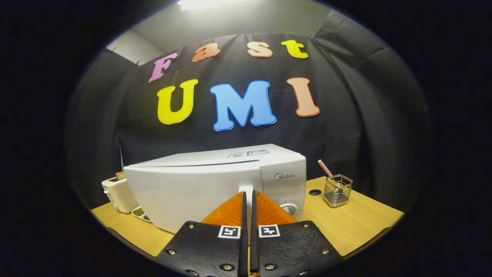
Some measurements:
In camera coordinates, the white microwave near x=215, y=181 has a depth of 0.18 m.
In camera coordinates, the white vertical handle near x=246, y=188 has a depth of 0.17 m.
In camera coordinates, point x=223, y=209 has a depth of 0.10 m.
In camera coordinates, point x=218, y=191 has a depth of 0.18 m.
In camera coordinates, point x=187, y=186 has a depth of 0.18 m.
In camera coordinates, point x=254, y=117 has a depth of 0.62 m.
